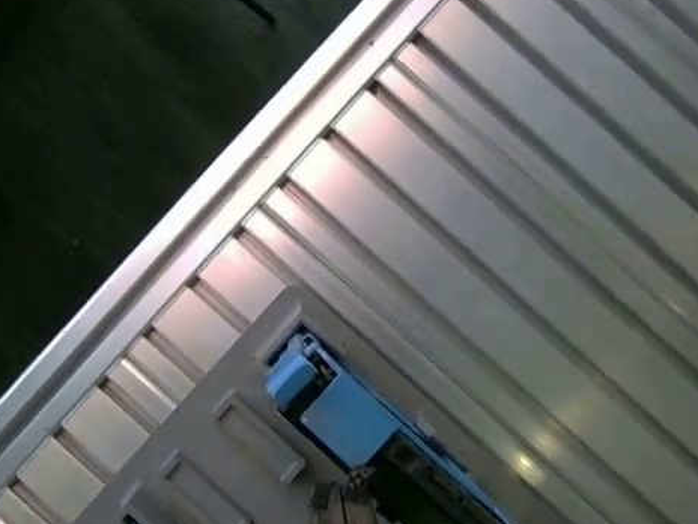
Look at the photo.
pixel (x=394, y=131) depth (millimeters) = 362
depth at pixel (x=262, y=83) (millimeters) = 1179
pixel (x=98, y=163) to pixel (x=602, y=428) depth separation (millimeters) = 775
camera range to pixel (x=579, y=348) (millimeters) = 367
pixel (x=659, y=294) z distance from camera (millimeters) = 373
camera-to-pixel (x=44, y=274) distance (millimeters) = 1123
